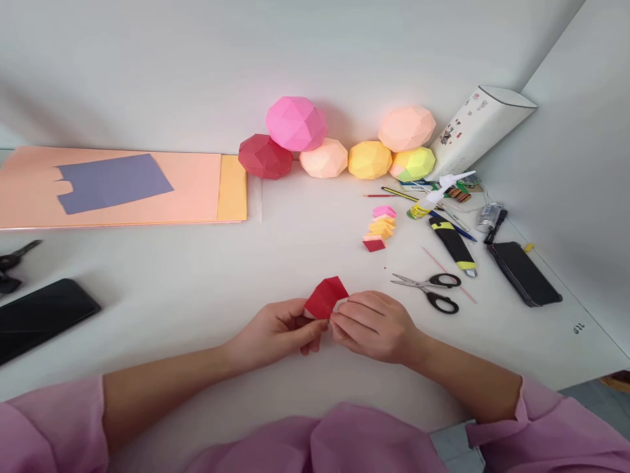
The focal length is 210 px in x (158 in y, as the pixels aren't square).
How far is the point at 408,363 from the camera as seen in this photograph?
8.02 inches

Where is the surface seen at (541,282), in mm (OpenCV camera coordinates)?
(475, 129, 393)

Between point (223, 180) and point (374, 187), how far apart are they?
301 millimetres

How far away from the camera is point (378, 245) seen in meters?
0.349

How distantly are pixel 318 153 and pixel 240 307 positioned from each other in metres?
0.348

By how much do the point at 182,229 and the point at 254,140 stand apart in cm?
22.5

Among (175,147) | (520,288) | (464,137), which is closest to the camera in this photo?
(520,288)

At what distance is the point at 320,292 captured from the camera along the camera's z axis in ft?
0.808

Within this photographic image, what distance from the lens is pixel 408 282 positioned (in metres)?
0.324

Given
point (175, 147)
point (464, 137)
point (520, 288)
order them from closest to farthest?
point (520, 288) < point (464, 137) < point (175, 147)

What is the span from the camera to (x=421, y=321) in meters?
0.287

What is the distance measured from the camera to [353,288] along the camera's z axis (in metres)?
0.313

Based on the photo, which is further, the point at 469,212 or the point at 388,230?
the point at 469,212

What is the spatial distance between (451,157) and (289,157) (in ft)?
1.063

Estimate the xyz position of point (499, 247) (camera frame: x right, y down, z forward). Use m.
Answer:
(0.394, 0.030, 0.409)

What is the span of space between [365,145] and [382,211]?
0.168 m

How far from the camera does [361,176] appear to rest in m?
0.421

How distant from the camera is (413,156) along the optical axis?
1.317ft

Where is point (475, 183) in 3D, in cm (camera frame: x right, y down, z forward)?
(40.8, -17.9, 49.6)

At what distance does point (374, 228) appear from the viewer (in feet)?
1.226

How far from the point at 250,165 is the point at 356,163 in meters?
0.196

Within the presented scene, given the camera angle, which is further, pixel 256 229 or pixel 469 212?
pixel 469 212

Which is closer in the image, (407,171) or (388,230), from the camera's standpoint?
(388,230)
